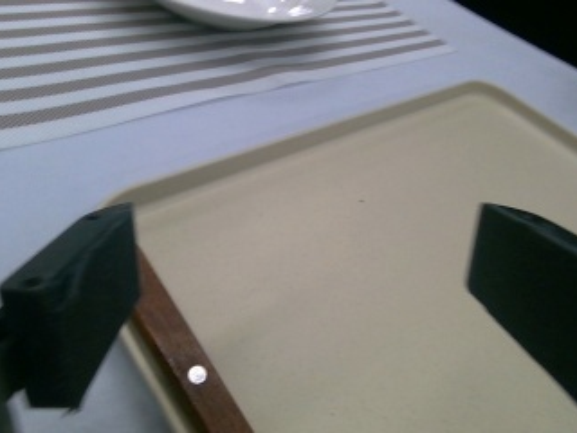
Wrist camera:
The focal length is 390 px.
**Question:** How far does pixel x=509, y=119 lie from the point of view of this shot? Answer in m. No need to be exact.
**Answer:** about 0.35 m

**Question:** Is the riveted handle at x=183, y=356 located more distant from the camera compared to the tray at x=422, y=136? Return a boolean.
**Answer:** false

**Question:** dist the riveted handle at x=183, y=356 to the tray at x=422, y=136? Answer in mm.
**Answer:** about 235 mm

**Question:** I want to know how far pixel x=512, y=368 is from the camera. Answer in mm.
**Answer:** about 182 mm

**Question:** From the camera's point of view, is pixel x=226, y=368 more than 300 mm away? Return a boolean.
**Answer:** false

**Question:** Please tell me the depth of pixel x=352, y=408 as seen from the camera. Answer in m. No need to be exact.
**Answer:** about 0.15 m

